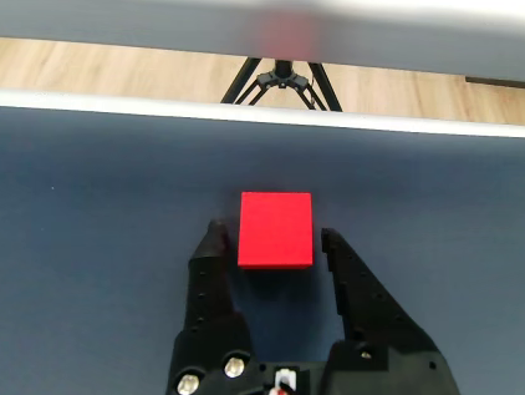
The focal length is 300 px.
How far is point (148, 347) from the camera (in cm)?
14.3
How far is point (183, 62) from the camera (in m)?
1.014
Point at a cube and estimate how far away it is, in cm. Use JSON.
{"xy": [275, 229], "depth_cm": 13.4}
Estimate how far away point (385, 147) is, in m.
0.188
